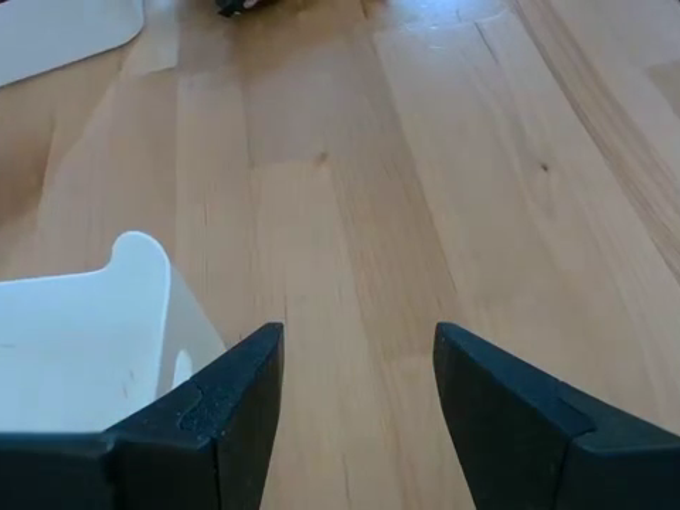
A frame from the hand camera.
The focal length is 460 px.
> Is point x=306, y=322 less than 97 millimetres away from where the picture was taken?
nope
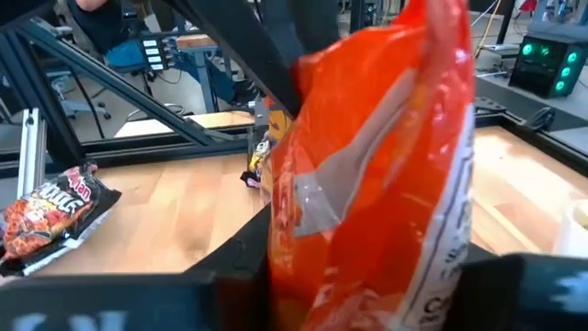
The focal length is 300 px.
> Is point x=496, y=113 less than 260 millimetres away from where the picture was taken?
nope
